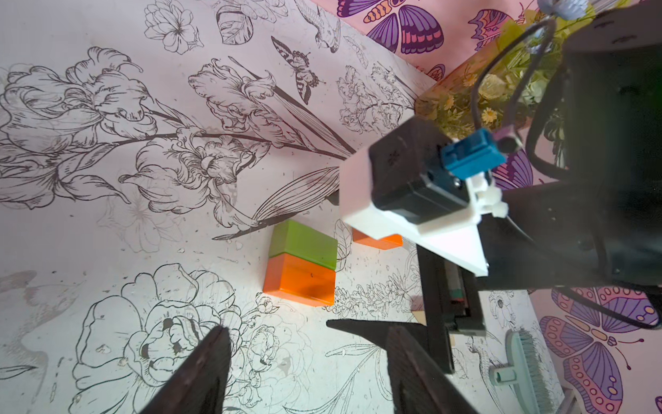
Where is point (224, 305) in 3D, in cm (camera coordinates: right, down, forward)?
(-8.7, 7.4, 21.9)

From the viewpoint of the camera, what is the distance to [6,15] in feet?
0.551

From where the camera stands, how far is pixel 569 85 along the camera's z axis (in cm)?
12.6

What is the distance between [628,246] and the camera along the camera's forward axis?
0.141 m

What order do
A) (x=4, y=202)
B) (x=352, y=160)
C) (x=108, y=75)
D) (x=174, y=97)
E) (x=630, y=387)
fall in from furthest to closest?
1. (x=630, y=387)
2. (x=174, y=97)
3. (x=108, y=75)
4. (x=4, y=202)
5. (x=352, y=160)

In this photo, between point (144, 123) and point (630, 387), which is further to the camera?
point (630, 387)

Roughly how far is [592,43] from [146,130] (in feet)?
0.921

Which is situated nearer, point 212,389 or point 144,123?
point 212,389

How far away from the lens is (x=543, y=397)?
0.536 m

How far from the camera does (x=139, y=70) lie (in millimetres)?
220

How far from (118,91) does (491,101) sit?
0.539 m

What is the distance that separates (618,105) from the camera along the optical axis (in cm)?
11.6

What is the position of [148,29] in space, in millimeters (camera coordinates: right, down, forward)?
(-174, -158, 235)

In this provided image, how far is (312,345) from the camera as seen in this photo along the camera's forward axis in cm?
26.2

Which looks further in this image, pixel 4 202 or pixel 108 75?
pixel 108 75

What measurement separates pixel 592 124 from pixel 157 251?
264mm

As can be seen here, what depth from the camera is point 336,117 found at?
0.388 m

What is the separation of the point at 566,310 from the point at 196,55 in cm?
86.9

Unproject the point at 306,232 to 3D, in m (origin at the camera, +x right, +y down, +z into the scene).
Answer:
(-0.025, 0.022, 0.257)

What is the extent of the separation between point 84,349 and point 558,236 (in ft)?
0.910

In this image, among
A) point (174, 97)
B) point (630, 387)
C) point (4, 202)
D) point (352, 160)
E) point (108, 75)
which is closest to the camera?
point (352, 160)

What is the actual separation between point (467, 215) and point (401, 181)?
3.2cm

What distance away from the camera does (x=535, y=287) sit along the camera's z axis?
0.166m
